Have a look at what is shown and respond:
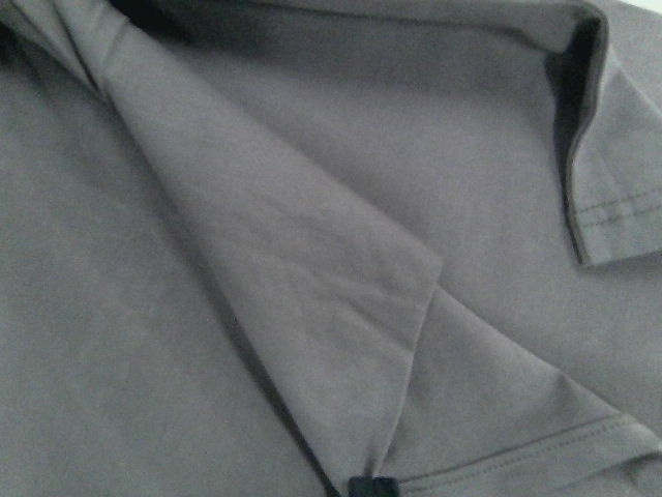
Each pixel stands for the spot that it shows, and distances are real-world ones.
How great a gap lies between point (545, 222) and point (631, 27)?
0.097 metres

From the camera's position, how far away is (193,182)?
0.178m

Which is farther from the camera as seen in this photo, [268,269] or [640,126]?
[640,126]

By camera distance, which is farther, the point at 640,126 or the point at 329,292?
the point at 640,126

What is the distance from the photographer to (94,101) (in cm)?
18.0

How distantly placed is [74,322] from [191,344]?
0.137ft

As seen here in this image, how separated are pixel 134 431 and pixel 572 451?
0.522ft

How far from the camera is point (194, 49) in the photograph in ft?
0.612

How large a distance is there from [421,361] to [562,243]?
7.4 cm

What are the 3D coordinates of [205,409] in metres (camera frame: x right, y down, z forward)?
(-0.045, 0.058, 0.171)

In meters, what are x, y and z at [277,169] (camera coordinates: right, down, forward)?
(-0.021, -0.029, 0.182)

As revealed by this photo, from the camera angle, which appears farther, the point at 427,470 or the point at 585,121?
the point at 585,121

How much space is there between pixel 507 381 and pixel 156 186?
15.1cm

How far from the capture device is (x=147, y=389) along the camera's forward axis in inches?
6.68

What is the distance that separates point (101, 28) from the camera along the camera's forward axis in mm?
181

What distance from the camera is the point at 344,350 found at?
0.174 m

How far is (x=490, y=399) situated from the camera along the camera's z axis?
17.9cm

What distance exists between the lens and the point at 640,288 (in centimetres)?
19.0

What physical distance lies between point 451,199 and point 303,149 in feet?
0.201

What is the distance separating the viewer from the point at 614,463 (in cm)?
17.7

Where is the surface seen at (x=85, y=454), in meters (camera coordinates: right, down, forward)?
(-0.085, 0.072, 0.165)
